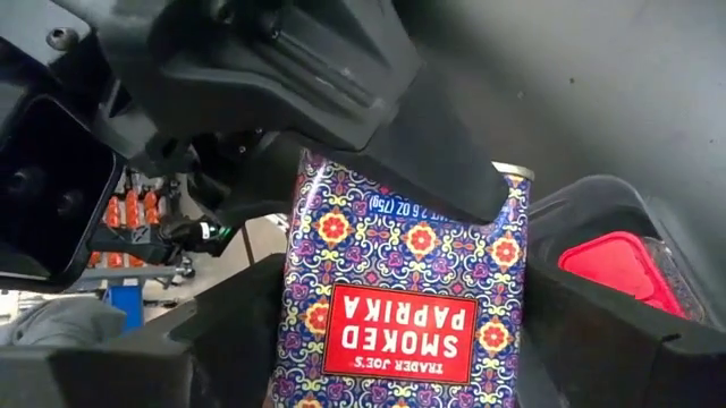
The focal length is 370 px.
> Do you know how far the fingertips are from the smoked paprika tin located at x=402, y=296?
2.1 cm.
